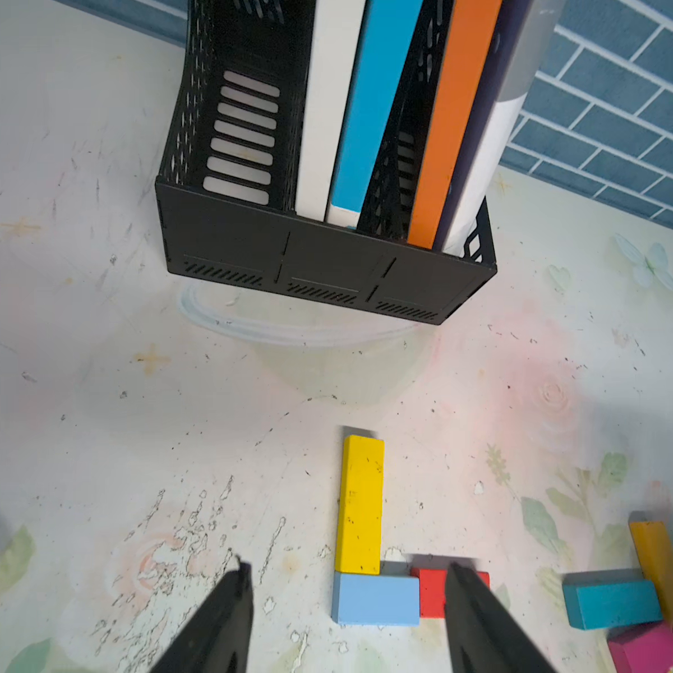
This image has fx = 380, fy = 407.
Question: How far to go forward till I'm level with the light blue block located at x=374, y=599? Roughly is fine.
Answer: 10 cm

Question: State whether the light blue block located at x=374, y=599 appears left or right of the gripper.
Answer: right

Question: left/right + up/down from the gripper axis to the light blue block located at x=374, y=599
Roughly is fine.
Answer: right by 2 cm; down by 17 cm

